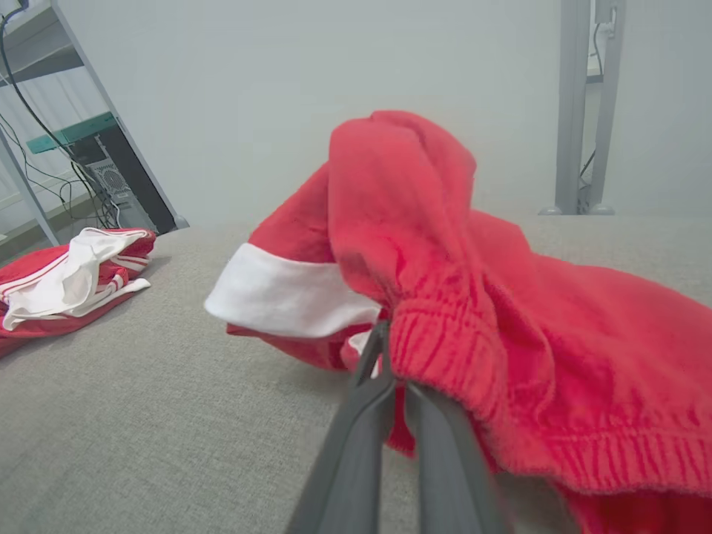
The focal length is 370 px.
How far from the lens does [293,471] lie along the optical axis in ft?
0.568

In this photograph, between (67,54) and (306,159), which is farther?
(67,54)

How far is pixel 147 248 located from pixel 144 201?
1.081m

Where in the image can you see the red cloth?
(515, 334)

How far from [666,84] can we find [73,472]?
0.670 m

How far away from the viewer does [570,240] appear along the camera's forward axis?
0.276m

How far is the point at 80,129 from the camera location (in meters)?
1.190

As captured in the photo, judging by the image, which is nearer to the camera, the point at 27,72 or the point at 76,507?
the point at 76,507

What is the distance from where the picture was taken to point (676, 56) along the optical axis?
38.6 cm

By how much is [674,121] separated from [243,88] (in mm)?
684

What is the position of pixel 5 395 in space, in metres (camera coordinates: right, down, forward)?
(-0.276, 0.101, 0.304)

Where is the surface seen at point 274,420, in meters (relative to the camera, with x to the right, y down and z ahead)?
(-0.043, 0.082, 0.200)

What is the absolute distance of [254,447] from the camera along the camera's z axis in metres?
0.190

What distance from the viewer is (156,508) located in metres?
0.183

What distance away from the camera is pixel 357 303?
0.480 feet

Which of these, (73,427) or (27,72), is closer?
(73,427)

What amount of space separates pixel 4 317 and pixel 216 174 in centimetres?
56.3

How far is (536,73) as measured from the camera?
46.7 cm
